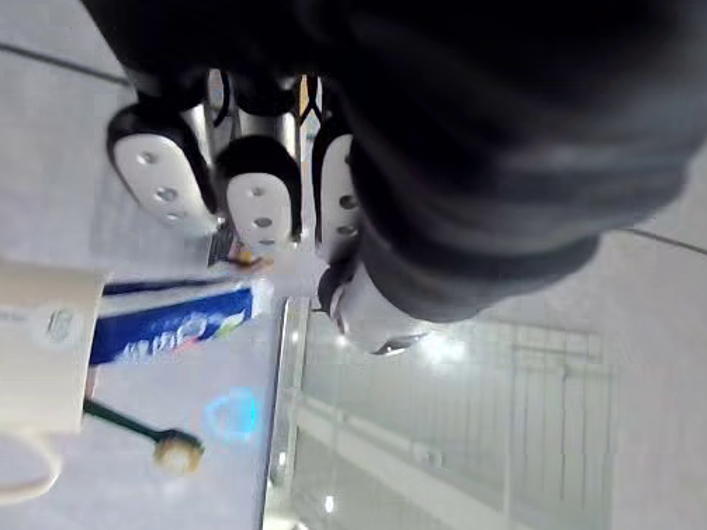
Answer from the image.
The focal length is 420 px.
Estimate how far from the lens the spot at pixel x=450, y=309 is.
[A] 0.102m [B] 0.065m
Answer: [A] 0.102m
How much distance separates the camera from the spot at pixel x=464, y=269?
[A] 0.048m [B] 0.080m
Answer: [B] 0.080m
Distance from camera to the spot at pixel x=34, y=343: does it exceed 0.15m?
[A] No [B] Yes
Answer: [A] No
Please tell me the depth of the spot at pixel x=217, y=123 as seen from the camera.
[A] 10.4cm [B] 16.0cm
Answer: [A] 10.4cm
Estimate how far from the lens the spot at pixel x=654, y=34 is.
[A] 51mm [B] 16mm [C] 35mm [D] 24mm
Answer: [A] 51mm
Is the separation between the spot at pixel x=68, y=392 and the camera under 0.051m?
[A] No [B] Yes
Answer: [A] No
